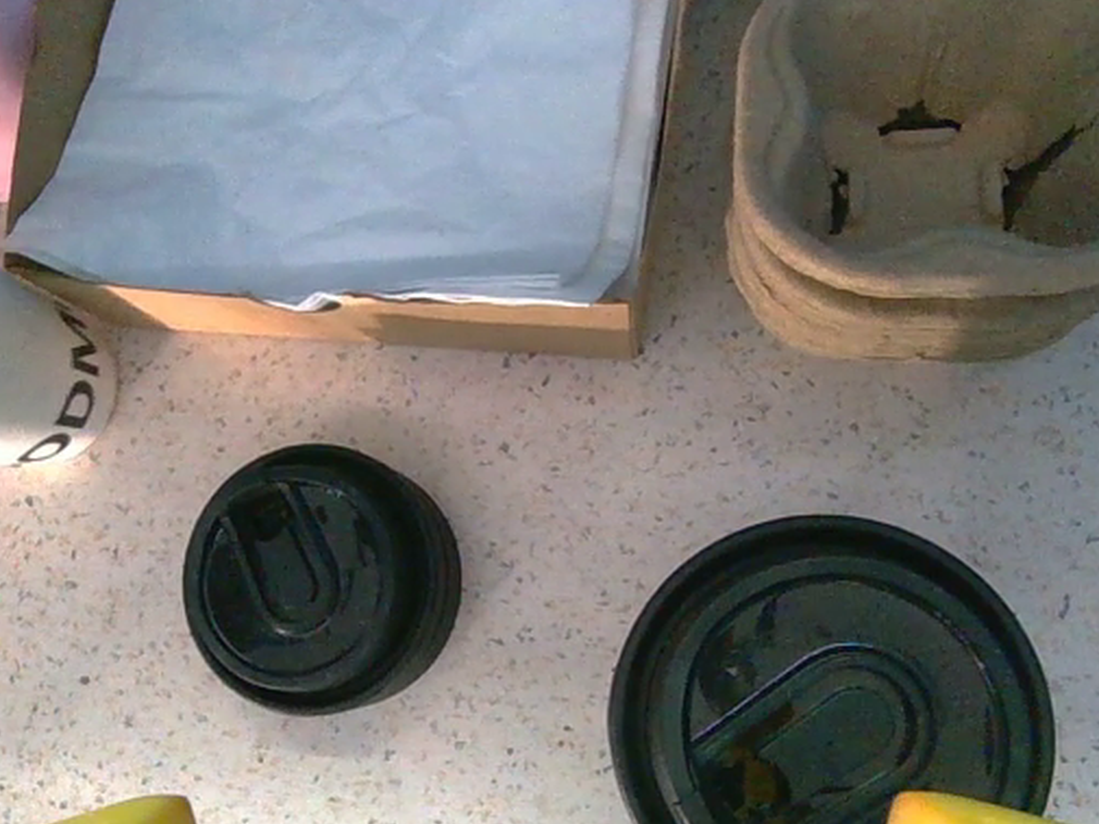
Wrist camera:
gripper aperture needed for the loose lid at column 323, row 577? Reply in plain English.
For the loose lid at column 323, row 577, the width is 3.5 in.

Give me the depth of the lidded cup at column 830, row 722. Reply in plain English.
Relative to the camera, the lidded cup at column 830, row 722 sits at a depth of 6.4 in.

From where this photo was taken, how far away is the loose lid at column 323, row 577? Reply in plain English.
Relative to the camera, the loose lid at column 323, row 577 sits at a depth of 10.4 in.

